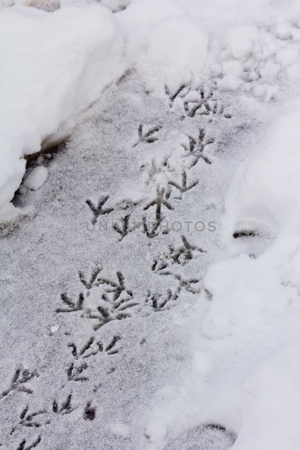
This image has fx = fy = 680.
[INFO] breadth of the clump of snow at column 176, row 53: 0.4 feet
[INFO] grip width for the small snow chunk at column 241, row 40: 0.2 feet
[INFO] camera depth of the clump of snow at column 176, row 53: 4.3 feet
